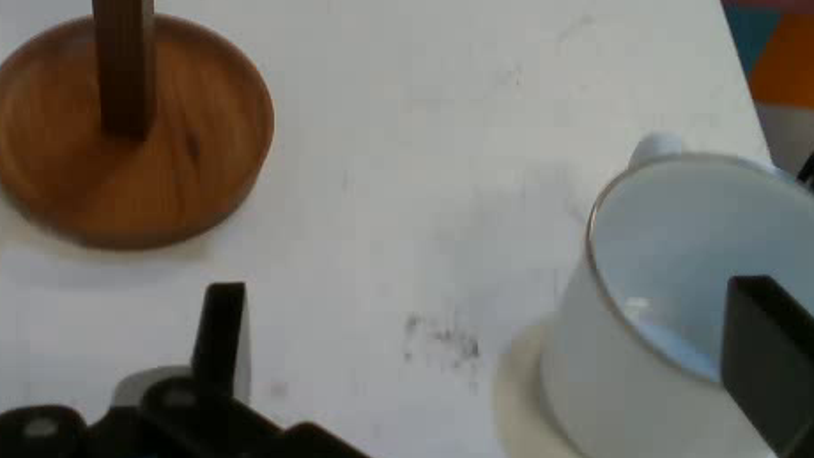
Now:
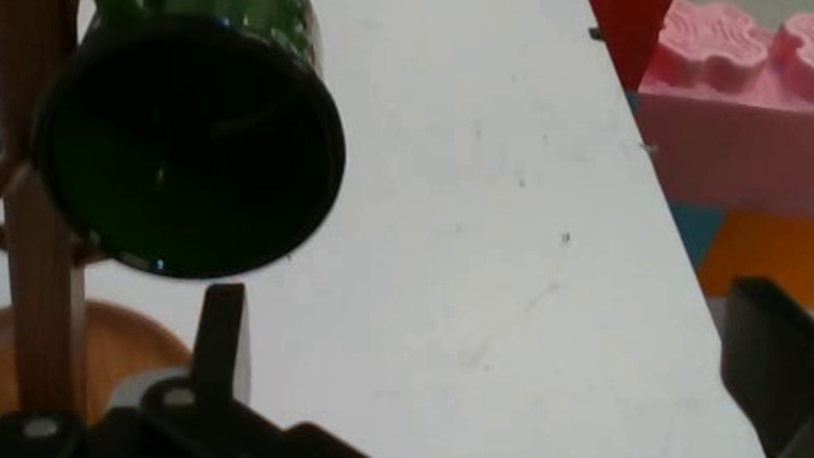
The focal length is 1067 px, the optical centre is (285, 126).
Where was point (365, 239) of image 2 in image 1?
out of view
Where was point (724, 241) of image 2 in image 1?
[777, 45]
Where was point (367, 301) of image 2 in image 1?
[410, 29]
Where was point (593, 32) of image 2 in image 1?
out of view
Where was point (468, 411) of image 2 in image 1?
[497, 118]
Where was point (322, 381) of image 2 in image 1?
[366, 91]
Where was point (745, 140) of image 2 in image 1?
out of view
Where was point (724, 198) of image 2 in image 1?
[780, 0]
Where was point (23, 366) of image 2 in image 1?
[101, 43]
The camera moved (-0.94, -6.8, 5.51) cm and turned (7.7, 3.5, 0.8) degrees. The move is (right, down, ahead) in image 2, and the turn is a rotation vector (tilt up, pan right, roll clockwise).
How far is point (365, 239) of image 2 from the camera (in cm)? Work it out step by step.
Match in image 1: out of view, so can't triangulate
Depth ≈ 61.1 cm
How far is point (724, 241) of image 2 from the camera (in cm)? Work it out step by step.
Match in image 1: (777, 45)
Lens distortion: small
With the camera's turn undone = (777, 45) rotated by (-7.7, -3.5, -0.8) degrees = (699, 183)
Parallax in y = 183 - 241 = -58 px
Pixels from centre = 183 - 126 = 57 px
Depth = (focal length * move down - pixels from centre * move ahead) / parallax = (1067 * (-6.8) - 57 * 5.51) / (-58) = (-7255.6 - 314.07) / (-58) = -7569.67 / (-58) = 130.5 cm
